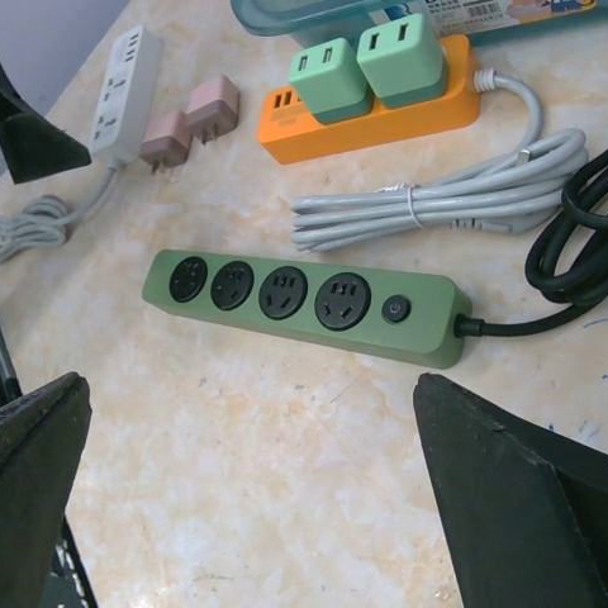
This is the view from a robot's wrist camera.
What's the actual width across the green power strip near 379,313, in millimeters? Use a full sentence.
The breadth of the green power strip near 379,313 is about 48 mm.
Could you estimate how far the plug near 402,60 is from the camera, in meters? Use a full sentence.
In this image, the depth of the plug near 402,60 is roughly 0.310 m.
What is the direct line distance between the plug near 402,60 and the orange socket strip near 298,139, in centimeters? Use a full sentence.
The segment joining the plug near 402,60 and the orange socket strip near 298,139 has a length of 10.6 cm.
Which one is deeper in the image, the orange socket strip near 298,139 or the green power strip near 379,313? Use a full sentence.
Of the green power strip near 379,313 and the orange socket strip near 298,139, the one with the larger depth is the orange socket strip.
